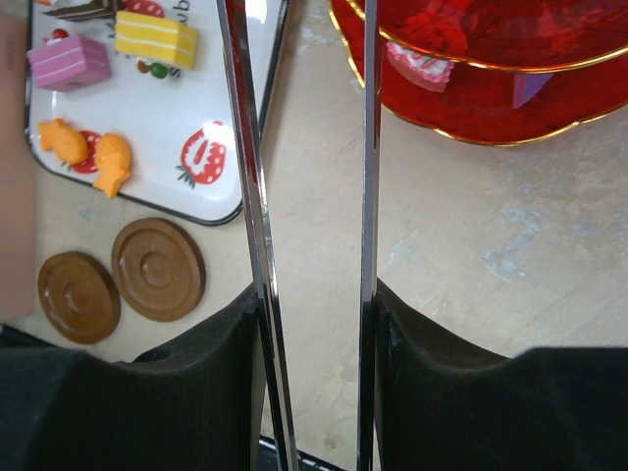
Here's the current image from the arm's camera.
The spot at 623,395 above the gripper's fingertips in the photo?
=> No.
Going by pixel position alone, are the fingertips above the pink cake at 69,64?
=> No.
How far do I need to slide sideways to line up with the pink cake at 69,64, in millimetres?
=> Left: 228 mm.
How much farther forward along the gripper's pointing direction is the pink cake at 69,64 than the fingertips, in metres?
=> 0.262 m.
